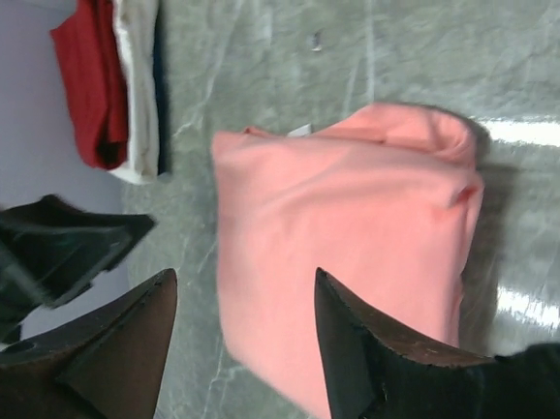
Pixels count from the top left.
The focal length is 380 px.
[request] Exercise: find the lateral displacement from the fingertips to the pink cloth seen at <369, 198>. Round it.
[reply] 7 centimeters to the right
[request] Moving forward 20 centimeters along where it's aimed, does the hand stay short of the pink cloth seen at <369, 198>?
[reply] no
